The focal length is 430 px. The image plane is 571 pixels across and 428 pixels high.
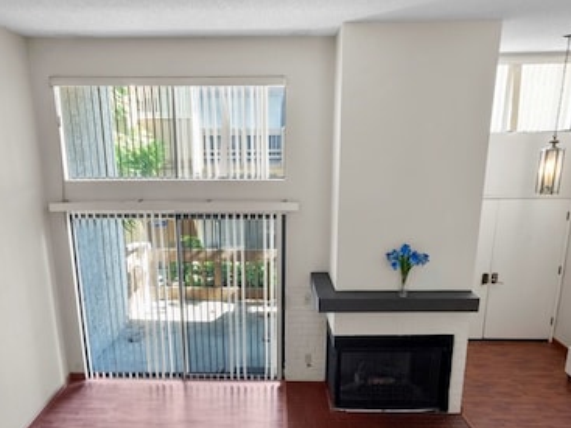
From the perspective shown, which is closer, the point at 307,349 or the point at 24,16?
the point at 24,16

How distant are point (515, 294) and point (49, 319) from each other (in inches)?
213

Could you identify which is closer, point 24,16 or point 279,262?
point 24,16

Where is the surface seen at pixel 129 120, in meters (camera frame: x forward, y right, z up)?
(4.24, -1.54, 0.91)

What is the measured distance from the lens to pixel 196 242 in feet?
14.2

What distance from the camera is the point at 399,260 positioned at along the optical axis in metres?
3.82

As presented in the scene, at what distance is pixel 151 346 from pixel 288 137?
2642mm

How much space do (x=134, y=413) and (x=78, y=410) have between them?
571mm

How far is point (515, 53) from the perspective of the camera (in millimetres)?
5033

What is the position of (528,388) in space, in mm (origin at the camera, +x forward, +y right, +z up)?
(4483, 2535, -1838)

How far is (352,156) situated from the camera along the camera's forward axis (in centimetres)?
375

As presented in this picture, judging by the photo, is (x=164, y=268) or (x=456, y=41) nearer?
(x=456, y=41)

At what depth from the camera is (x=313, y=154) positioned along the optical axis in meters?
4.29

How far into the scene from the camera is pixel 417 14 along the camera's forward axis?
3.36 metres

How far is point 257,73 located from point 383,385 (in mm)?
3232

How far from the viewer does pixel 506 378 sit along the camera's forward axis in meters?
4.66

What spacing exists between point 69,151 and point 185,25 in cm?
179

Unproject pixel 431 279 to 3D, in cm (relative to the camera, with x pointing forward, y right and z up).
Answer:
(391, 132, -60)

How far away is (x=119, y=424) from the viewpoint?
3786 millimetres

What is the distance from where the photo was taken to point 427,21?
3.57 metres

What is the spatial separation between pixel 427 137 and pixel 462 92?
1.47ft
